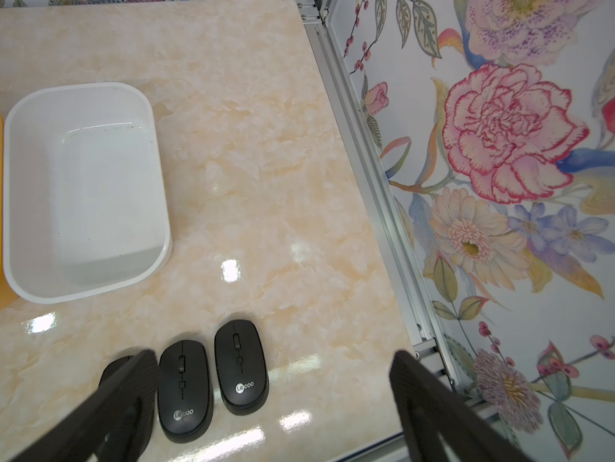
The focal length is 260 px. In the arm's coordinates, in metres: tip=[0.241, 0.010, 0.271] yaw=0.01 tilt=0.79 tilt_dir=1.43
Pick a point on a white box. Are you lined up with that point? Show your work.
White box: at (82, 191)
Where the gripper would land if lowered straight down: (248, 329)
Error right in the image ≈ -0.232 m
Error up in the image ≈ 0.164 m
Image right, in the arm's axes = (cos(yaw), sin(yaw)) = (cos(0.01), sin(0.01)) = (1.000, 0.010)
Image up, in the arm's axes = (-sin(yaw), cos(yaw)) = (-0.010, 1.000)
Move = error right × image right + error up × image up = -0.232 × (1.000, 0.010) + 0.164 × (-0.010, 1.000) = (-0.234, 0.162) m
New position = tip + move = (0.241, 0.010) + (-0.234, 0.162) = (0.007, 0.172) m
Distance to move = √((-0.234)² + 0.162²) = 0.285 m
Lined up (within 0.02 m)? 0.285 ≥ 0.02, so no
